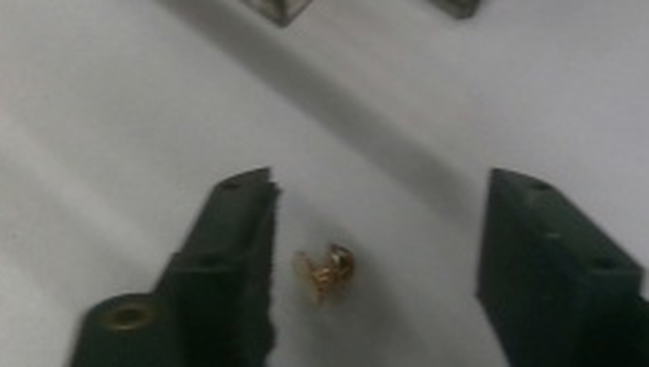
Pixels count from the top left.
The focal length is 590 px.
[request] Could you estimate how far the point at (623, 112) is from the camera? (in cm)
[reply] Its depth is about 15.4 centimetres.
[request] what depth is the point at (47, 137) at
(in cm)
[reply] Somewhere near 13.6 centimetres.
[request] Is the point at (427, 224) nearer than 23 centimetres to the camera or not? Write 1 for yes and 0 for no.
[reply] 1
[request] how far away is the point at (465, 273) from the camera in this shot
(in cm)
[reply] It's roughly 13.3 centimetres from the lens.
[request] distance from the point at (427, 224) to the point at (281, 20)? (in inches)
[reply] Approximately 3.1 inches.
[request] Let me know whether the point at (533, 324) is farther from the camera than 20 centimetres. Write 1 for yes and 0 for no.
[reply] 0
